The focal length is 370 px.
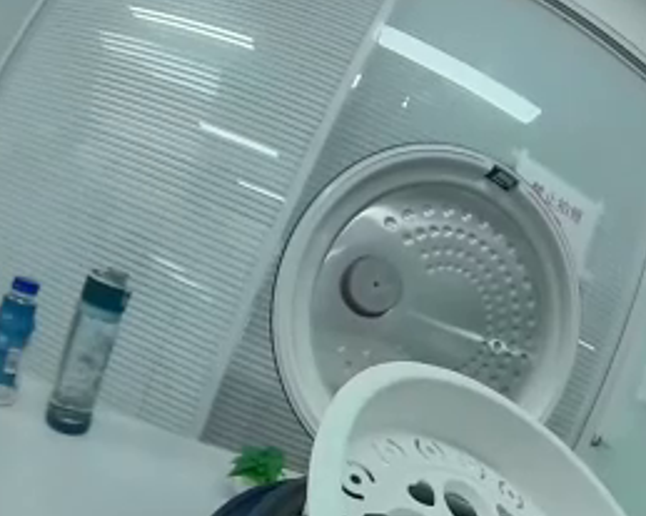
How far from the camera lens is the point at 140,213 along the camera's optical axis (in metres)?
0.849

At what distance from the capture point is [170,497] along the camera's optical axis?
1.458 ft

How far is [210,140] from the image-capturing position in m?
0.882

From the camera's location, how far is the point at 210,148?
88.0 centimetres

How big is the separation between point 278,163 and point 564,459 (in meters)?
0.829

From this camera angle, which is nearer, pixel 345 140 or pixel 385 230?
pixel 385 230

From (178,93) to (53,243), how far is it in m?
0.467

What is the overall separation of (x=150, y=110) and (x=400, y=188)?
796 millimetres

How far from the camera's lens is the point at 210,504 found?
1.523ft

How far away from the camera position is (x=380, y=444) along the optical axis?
0.145 m

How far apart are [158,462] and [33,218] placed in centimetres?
69.2

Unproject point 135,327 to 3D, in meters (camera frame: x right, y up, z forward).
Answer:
(-0.434, -0.151, 0.819)

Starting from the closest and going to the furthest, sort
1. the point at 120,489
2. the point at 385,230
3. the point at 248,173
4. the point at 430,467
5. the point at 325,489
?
the point at 325,489, the point at 430,467, the point at 385,230, the point at 120,489, the point at 248,173

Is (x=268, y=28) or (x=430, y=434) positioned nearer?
(x=430, y=434)

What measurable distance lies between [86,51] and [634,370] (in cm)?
201.1

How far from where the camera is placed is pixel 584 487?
15.7cm

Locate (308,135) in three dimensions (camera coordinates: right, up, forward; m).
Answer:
(-0.036, 0.291, 0.902)

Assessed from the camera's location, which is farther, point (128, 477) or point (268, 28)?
point (268, 28)

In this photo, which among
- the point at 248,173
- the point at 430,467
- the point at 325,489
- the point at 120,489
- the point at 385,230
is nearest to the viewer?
the point at 325,489

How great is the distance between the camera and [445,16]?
988mm

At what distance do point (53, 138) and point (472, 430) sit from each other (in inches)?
43.02

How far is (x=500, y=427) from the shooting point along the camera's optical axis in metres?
0.167

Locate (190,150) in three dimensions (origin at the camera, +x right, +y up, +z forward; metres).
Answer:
(-0.308, 0.257, 0.876)
